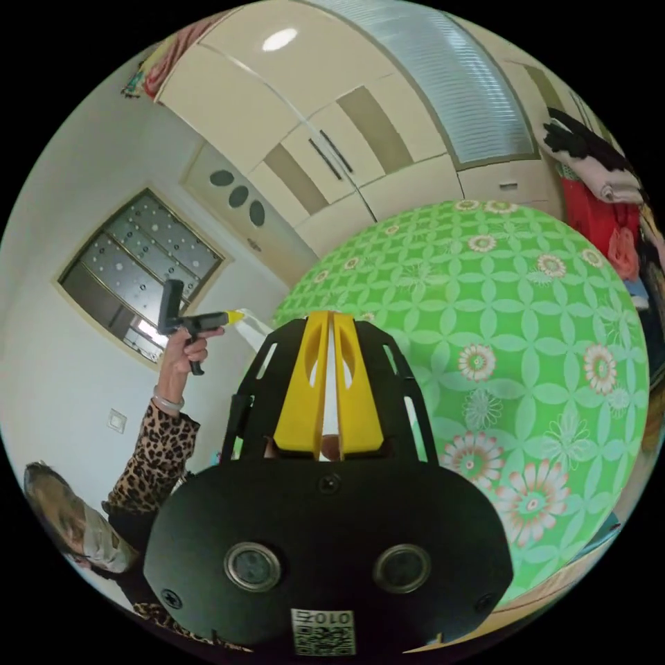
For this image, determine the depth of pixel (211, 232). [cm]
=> 178.3 centimetres from the camera.
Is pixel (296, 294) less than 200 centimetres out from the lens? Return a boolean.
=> True
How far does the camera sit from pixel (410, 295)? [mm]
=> 417 millimetres or so.
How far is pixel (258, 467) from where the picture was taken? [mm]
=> It's 47 millimetres away.
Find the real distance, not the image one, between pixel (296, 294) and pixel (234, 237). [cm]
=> Roughly 186.3 centimetres in a straight line.
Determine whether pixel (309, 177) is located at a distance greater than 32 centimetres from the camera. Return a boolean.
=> True
